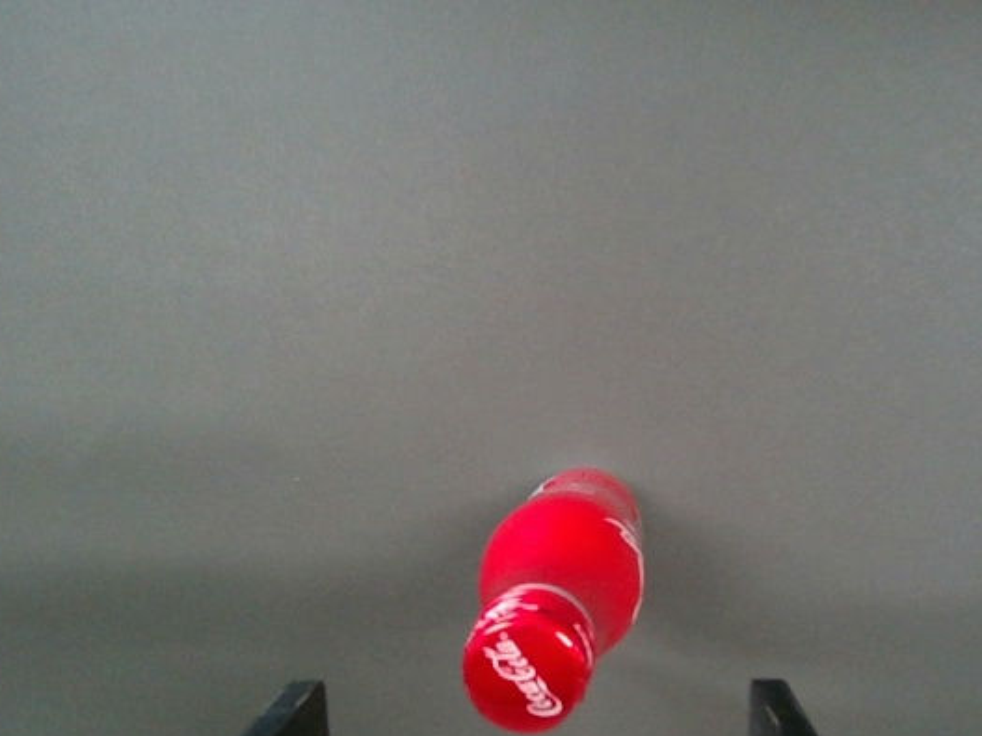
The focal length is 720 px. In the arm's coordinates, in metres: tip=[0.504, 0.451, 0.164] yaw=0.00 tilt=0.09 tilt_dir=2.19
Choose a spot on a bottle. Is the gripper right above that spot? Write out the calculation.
Bottle: at (560, 565)
Where the gripper would land: (530, 692)
Offset right in the picture ≈ 0.004 m
Offset up in the picture ≈ 0.021 m
Picture right, in the arm's axes = (cos(yaw), sin(yaw)) = (cos(0.00), sin(0.00)) = (1.000, 0.000)
Picture up, in the arm's axes = (-sin(yaw), cos(yaw)) = (0.000, 1.000)
Move = offset right · picture right + offset up · picture up = 0.004 · (1.000, 0.000) + 0.021 · (0.000, 1.000) = (0.004, 0.021) m
Target = tip + move = (0.504, 0.451) + (0.004, 0.021) = (0.508, 0.472) m
Length of the move = √(0.004² + 0.021²) = 0.021 m
Lined up (within 0.02 m)? 0.021 ≥ 0.02, so no
